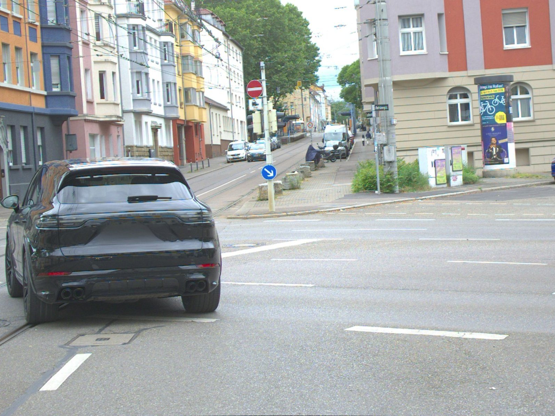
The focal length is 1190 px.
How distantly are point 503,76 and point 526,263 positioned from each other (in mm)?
33591

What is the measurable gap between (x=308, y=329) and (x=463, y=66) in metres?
43.6

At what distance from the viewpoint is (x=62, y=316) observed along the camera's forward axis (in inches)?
456

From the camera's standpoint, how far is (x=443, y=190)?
3856 centimetres

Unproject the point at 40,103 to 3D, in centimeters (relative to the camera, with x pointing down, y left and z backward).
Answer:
(-480, 1103, -5520)

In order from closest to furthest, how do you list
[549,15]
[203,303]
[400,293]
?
[203,303] < [400,293] < [549,15]

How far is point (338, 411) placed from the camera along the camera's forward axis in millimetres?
7700

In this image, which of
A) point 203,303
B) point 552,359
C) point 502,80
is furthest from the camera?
point 502,80

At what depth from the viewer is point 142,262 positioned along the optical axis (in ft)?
36.2

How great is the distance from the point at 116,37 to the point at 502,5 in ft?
85.1

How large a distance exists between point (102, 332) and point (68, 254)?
81cm

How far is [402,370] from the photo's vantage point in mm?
9035

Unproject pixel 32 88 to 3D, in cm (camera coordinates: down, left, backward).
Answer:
(-543, 1122, -5439)

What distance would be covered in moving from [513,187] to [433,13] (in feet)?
50.4

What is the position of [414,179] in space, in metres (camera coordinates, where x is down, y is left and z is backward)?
(-1.01, -4.79, -41.60)

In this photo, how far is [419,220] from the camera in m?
27.0

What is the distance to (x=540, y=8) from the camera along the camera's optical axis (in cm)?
5311

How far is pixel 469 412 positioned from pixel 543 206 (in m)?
24.7

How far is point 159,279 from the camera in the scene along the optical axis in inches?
438

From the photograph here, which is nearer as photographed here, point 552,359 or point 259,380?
point 259,380

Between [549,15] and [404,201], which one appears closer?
[404,201]

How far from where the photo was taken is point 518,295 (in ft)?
44.1
